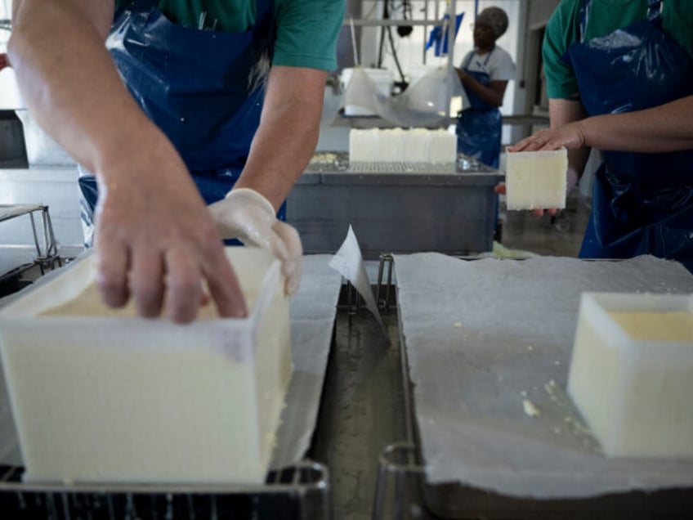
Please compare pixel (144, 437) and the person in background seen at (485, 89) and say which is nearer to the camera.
It's pixel (144, 437).
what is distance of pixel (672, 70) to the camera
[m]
Close to 1.737 m.
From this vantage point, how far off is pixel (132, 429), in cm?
About 96.5 cm.
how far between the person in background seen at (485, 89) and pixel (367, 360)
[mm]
I get 3226 mm.
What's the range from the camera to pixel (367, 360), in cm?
I'd estimate 134.1 cm.
